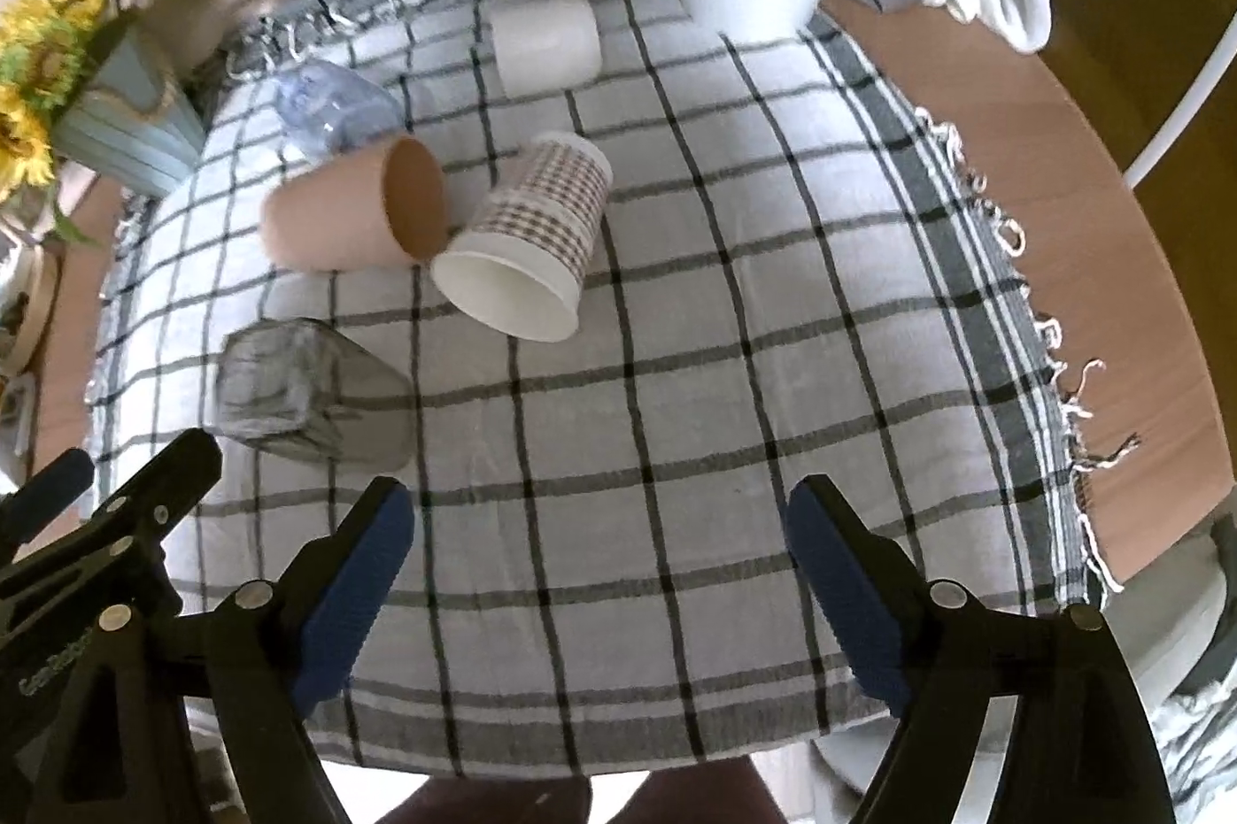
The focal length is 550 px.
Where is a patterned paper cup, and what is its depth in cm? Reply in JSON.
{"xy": [514, 267], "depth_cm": 24.1}
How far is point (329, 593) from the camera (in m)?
0.072
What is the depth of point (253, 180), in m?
0.379
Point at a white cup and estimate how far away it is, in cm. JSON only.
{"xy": [545, 43], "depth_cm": 30.4}
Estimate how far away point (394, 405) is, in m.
0.259
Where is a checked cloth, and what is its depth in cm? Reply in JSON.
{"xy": [800, 299], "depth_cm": 26.9}
